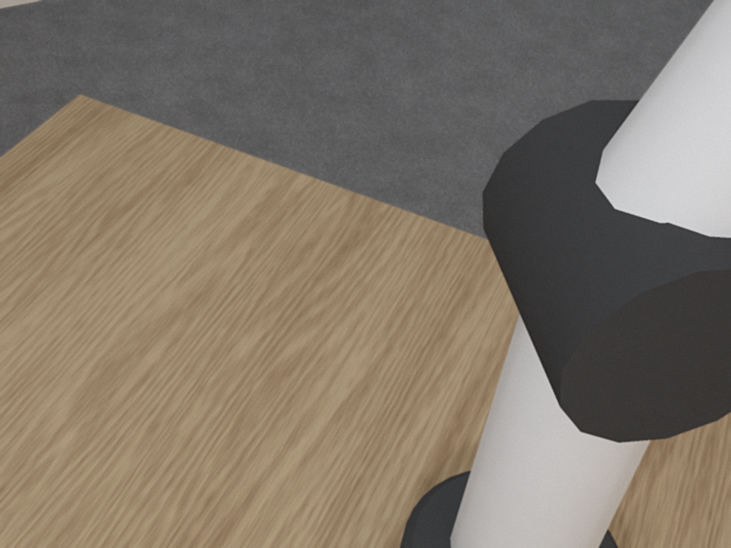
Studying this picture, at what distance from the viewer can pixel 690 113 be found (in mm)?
263

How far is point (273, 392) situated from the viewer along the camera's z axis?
1.678ft

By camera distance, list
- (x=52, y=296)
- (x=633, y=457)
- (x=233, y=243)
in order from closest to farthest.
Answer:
(x=633, y=457) < (x=52, y=296) < (x=233, y=243)

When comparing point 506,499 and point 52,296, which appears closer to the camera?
point 506,499

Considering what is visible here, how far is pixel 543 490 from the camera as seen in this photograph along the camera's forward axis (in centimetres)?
34.6

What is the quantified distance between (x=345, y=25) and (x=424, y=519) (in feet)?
5.760

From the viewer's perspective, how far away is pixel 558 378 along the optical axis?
0.282 metres

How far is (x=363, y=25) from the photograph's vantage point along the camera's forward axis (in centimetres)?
208.2

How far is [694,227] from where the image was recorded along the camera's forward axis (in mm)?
271

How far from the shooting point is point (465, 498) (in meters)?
0.396

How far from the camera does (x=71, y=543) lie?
0.437 meters

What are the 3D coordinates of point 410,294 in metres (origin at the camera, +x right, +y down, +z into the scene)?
(0.025, 0.012, 0.575)

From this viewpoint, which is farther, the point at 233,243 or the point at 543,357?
the point at 233,243

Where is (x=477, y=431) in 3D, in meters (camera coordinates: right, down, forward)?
(0.055, 0.077, 0.509)

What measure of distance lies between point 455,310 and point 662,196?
30.2cm

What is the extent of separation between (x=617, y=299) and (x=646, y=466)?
0.873 feet

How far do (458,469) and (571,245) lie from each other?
0.230 metres

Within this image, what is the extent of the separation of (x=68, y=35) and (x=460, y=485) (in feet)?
5.535

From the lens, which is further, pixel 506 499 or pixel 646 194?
pixel 506 499

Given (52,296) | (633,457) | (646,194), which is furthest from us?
(52,296)

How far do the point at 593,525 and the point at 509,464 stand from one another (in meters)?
0.040

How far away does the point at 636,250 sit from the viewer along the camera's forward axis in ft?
0.886

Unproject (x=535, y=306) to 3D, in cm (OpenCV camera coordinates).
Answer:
(4.8, 0.9, 29.2)
